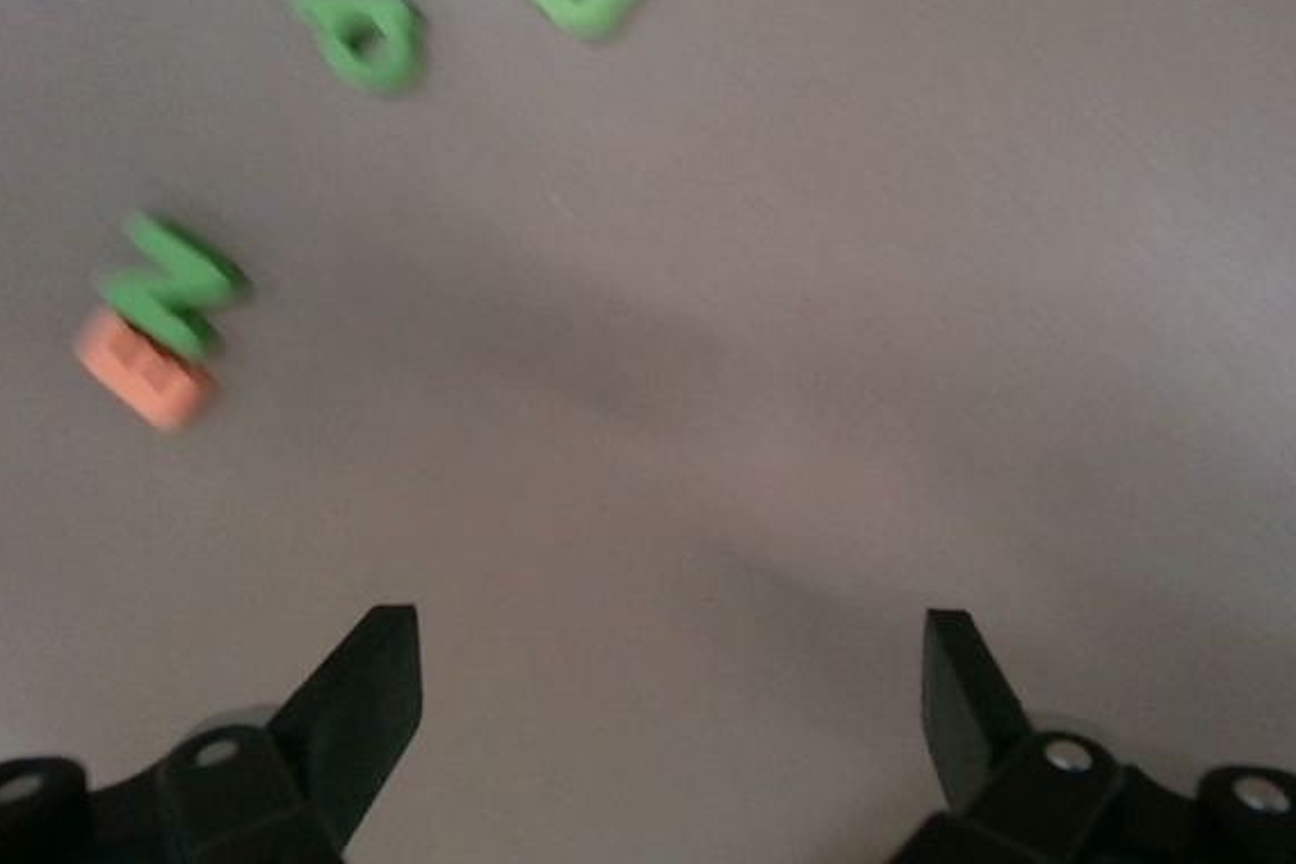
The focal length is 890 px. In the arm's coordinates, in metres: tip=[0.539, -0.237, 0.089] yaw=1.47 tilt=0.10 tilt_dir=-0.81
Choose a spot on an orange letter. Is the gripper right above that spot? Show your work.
Orange letter: at (147, 368)
Where the gripper would land: (712, 484)
Gap right in the image ≈ -0.168 m
Gap up in the image ≈ 0.037 m
Image right, in the arm's axes = (cos(yaw), sin(yaw)) = (cos(1.47), sin(1.47)) = (0.101, 0.995)
Image up, in the arm's axes = (-sin(yaw), cos(yaw)) = (-0.995, 0.101)
Move = gap right * image right + gap up * image up = -0.168 * (0.101, 0.995) + 0.037 * (-0.995, 0.101) = (-0.054, -0.163) m
New position = tip + move = (0.539, -0.237) + (-0.054, -0.163) = (0.485, -0.400) m
Distance to move = sqrt((-0.054)^2 + (-0.163)^2) = 0.172 m
Lined up (within 0.02 m)? 0.172 >= 0.02, so no
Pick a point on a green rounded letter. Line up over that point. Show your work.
Green rounded letter: at (366, 30)
Where the gripper would land: (712, 484)
Gap right in the image ≈ -0.092 m
Gap up in the image ≈ 0.130 m
Image right, in the arm's axes = (cos(yaw), sin(yaw)) = (cos(1.47), sin(1.47)) = (0.101, 0.995)
Image up, in the arm's axes = (-sin(yaw), cos(yaw)) = (-0.995, 0.101)
Move = gap right * image right + gap up * image up = -0.092 * (0.101, 0.995) + 0.130 * (-0.995, 0.101) = (-0.139, -0.078) m
New position = tip + move = (0.539, -0.237) + (-0.139, -0.078) = (0.400, -0.315) m
Distance to move = sqrt((-0.139)^2 + (-0.078)^2) = 0.159 m
Lined up to begin with (within 0.02 m)? 0.159 >= 0.02, so no
